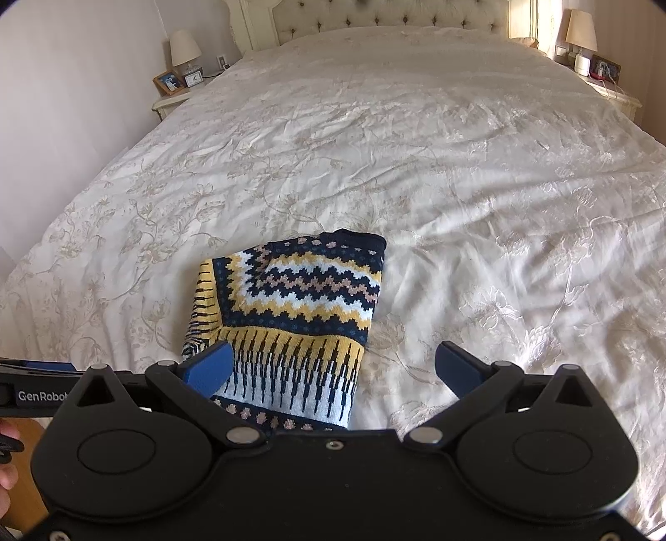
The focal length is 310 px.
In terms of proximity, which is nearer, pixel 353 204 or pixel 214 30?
pixel 353 204

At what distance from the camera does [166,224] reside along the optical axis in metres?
0.525

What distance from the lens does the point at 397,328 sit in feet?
1.113

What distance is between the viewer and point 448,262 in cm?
38.1

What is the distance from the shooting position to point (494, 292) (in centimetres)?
34.1

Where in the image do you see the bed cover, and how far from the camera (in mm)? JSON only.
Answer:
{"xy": [458, 145], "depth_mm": 551}

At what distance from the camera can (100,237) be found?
54.2 cm

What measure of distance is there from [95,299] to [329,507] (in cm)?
58.7

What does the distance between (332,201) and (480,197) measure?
0.243 m

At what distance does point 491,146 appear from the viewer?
539 mm

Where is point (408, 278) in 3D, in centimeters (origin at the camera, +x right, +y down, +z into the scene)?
(8.8, 0.5, 38.0)

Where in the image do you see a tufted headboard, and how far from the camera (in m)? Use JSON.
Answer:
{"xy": [391, 16], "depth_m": 1.204}

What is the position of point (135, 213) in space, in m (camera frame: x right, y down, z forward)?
(-0.445, -0.134, 0.572)

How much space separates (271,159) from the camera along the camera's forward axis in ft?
2.007

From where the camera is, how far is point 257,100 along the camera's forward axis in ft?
2.944

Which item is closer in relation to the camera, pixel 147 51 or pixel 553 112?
pixel 553 112

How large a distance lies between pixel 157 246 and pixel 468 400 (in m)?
0.559

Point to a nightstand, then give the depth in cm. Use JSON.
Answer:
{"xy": [170, 101], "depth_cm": 147.4}

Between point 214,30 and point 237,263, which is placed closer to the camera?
point 237,263

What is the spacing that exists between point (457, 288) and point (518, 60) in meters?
1.214
